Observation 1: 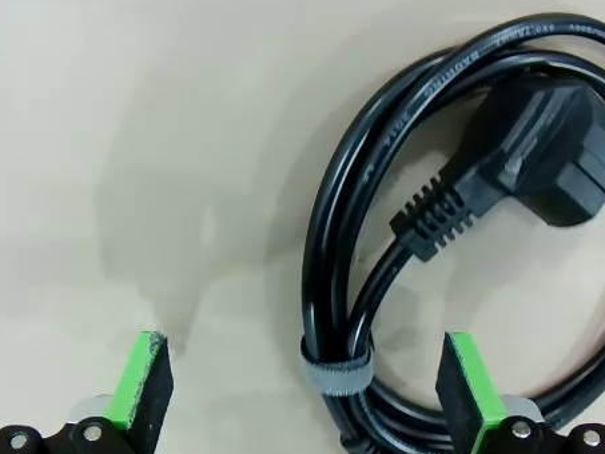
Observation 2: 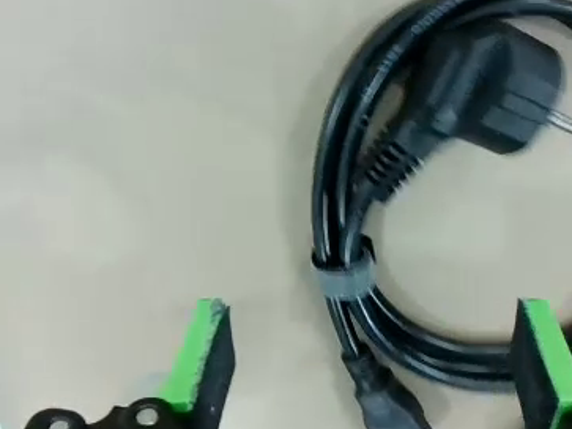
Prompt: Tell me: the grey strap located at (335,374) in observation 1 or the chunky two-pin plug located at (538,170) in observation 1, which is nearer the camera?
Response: the chunky two-pin plug

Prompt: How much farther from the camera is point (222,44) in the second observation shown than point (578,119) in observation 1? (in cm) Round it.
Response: 8 centimeters

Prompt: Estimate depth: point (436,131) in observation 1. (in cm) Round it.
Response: 13 centimeters

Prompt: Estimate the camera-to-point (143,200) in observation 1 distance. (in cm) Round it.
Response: 13 centimeters

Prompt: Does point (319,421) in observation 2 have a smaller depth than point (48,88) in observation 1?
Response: no

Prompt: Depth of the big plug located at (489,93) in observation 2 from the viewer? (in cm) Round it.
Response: 15 centimeters

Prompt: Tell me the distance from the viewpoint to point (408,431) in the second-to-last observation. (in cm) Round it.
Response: 16 centimeters

